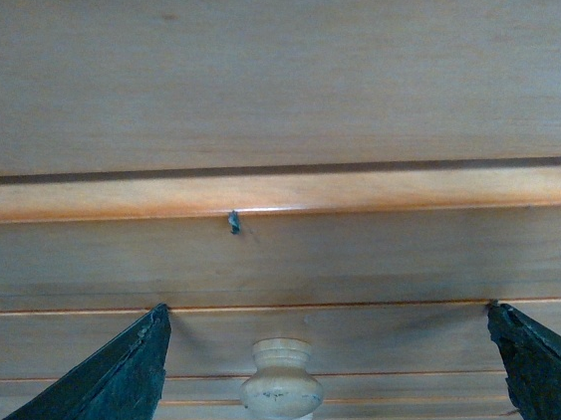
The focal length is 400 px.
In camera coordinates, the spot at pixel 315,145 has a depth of 6 cm.
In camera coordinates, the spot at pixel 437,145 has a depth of 6 cm.
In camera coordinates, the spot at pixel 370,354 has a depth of 12 cm.
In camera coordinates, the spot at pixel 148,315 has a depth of 8 cm.
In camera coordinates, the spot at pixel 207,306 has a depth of 10 cm.
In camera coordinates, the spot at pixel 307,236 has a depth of 7 cm.
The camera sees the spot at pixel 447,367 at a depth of 13 cm.
